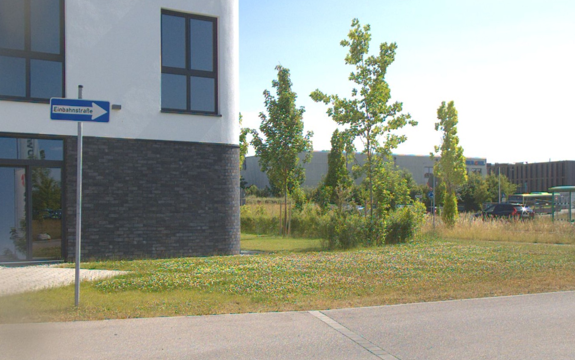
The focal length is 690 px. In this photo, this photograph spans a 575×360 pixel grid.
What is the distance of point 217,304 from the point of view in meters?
9.74

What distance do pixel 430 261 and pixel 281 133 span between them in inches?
542

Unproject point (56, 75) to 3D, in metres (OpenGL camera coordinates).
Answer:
(-5.59, 2.39, -16.57)

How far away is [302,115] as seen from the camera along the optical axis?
94.2 ft

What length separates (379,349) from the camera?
7.25 meters

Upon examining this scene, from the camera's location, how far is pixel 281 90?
28.5 metres

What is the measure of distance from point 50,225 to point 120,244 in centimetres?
170

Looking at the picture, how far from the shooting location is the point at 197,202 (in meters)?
18.1

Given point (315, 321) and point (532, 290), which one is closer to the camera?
point (315, 321)

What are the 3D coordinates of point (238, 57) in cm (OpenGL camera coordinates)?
(-136, 320, -1909)

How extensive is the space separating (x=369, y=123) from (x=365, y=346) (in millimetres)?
15158

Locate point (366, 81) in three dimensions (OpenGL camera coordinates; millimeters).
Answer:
(2511, 2977, -22190)

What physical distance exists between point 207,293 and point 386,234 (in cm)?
1074

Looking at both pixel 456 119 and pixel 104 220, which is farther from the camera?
pixel 456 119

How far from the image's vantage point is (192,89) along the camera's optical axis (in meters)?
18.6

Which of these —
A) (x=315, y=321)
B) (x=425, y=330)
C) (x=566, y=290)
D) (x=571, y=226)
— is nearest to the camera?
(x=425, y=330)

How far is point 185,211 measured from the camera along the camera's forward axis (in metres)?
17.8

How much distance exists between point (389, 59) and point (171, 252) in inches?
370

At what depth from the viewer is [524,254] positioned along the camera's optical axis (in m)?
16.0

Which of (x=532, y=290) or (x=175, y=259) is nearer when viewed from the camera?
(x=532, y=290)

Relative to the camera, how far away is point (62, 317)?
28.5ft

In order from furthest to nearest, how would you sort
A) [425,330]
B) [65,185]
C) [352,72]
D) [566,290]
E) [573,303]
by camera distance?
1. [352,72]
2. [65,185]
3. [566,290]
4. [573,303]
5. [425,330]

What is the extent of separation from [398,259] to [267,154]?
530 inches
